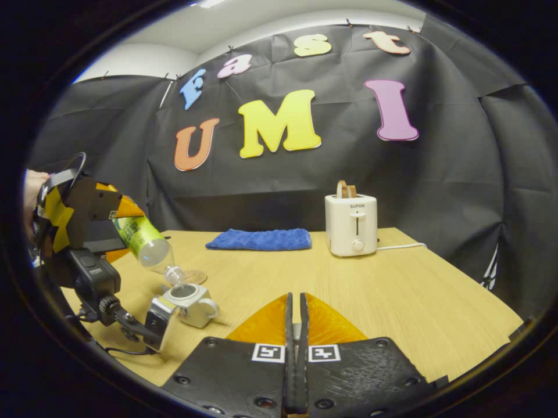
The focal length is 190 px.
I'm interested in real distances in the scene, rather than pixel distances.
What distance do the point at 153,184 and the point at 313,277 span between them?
1125 millimetres

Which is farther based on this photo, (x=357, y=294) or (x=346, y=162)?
(x=346, y=162)

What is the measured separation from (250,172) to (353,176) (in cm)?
40.8

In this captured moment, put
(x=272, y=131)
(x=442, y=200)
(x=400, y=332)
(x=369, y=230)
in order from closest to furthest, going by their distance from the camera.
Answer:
(x=400, y=332), (x=369, y=230), (x=442, y=200), (x=272, y=131)

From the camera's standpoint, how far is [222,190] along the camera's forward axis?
0.804 m

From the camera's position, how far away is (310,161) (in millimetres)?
657

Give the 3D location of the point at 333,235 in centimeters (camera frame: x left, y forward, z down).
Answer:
(-13.9, 45.0, 7.8)

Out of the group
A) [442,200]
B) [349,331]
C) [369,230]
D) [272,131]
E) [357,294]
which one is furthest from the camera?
[272,131]

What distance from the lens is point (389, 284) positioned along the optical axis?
0.890 feet

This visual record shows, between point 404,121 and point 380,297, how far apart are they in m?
0.609

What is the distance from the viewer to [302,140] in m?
0.658

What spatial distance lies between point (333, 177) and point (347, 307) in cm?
50.5

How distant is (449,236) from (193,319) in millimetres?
786

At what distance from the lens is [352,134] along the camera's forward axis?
1.863 ft

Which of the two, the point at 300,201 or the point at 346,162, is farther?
the point at 300,201

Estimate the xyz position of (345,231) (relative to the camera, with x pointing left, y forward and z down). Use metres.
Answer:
(-0.161, 0.425, 0.062)

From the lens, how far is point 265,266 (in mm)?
442

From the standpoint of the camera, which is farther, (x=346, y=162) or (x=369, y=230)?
(x=346, y=162)

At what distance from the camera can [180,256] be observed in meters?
0.518

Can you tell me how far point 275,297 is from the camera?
29.5 cm

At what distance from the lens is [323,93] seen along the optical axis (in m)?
0.595

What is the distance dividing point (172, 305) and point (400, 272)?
1.348ft

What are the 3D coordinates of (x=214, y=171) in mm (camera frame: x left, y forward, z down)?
(308, 821, -199)
